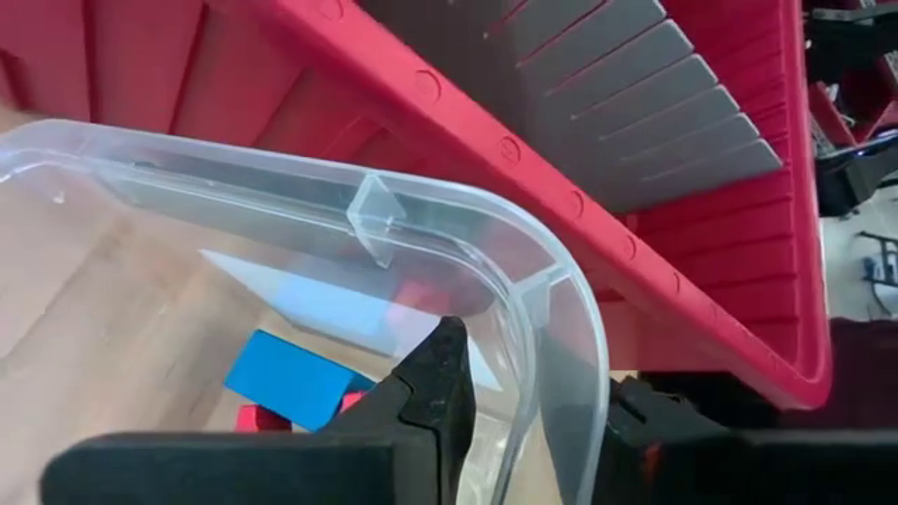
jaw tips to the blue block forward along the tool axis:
11.3 centimetres
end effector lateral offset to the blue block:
10.3 centimetres to the left
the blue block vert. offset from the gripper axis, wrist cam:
9.0 centimetres down
